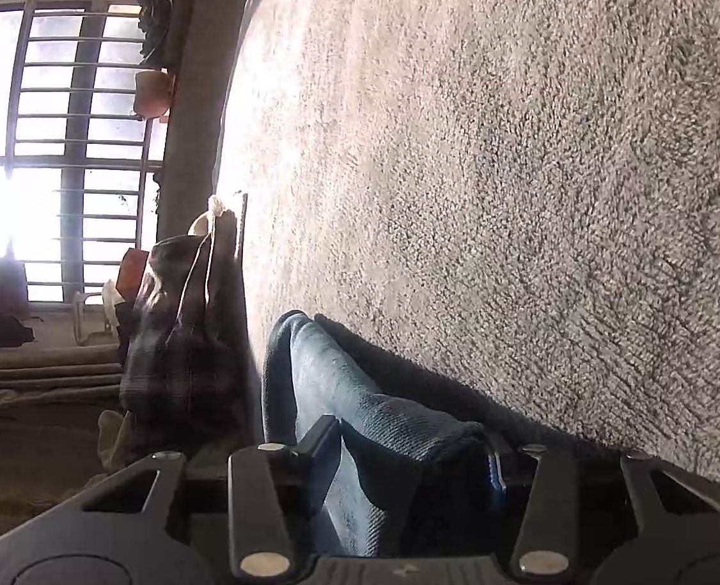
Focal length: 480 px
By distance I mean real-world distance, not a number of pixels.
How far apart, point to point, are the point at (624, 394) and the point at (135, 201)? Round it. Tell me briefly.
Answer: Around 2.6 metres, point to point.
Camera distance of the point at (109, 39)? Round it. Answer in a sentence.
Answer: It's about 1.8 metres away.
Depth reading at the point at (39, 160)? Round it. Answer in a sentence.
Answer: The depth is 2.0 metres.
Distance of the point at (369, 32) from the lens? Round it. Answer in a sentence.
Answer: The depth is 0.2 metres.
